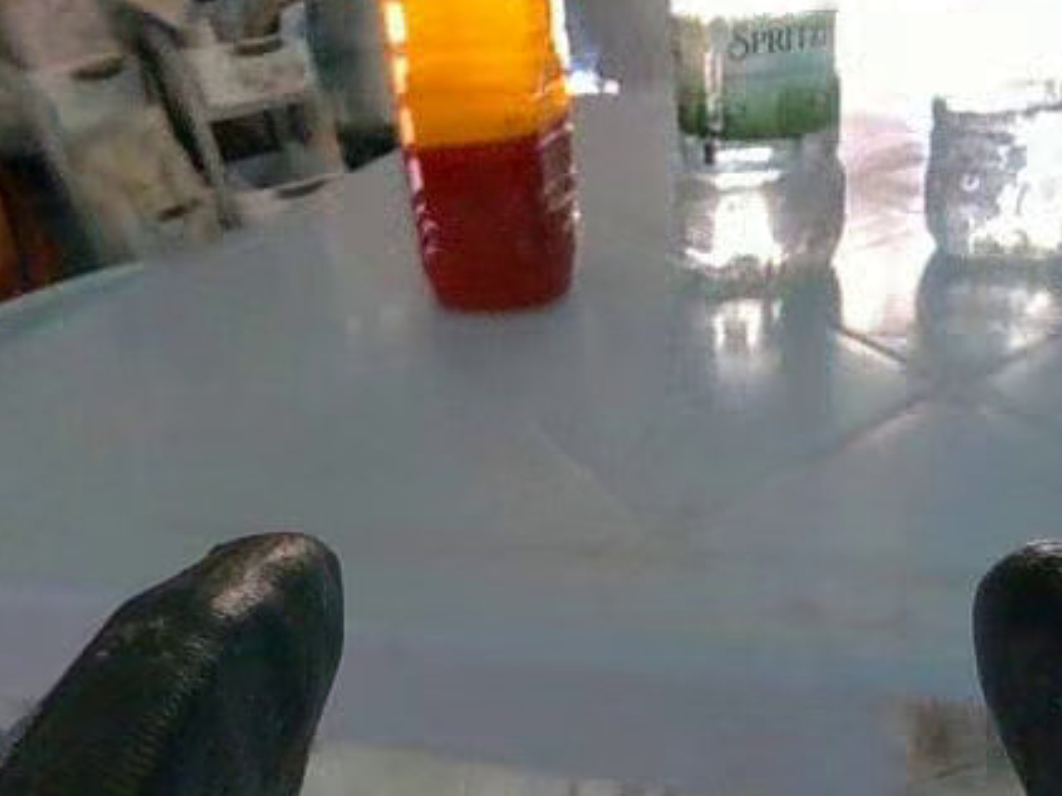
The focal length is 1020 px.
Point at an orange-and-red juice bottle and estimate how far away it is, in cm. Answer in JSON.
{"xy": [478, 111], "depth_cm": 33.7}
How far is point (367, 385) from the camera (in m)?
0.33
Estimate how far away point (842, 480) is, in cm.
25.1
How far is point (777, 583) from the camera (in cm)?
21.6
